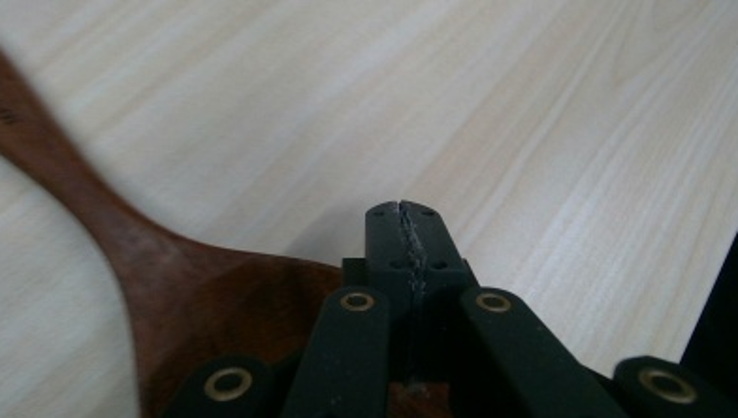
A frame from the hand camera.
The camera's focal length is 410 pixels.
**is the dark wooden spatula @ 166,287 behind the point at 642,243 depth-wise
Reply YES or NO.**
NO

